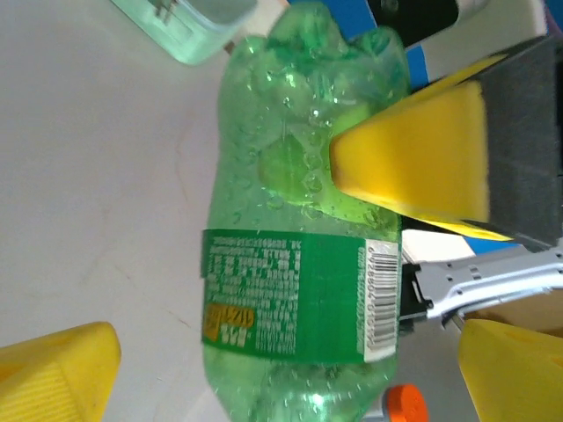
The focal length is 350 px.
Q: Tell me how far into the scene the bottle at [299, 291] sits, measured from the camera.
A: 3.4 in
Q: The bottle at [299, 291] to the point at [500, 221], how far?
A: 2.2 in
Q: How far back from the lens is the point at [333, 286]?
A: 3.4 in
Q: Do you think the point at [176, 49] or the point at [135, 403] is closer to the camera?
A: the point at [135, 403]
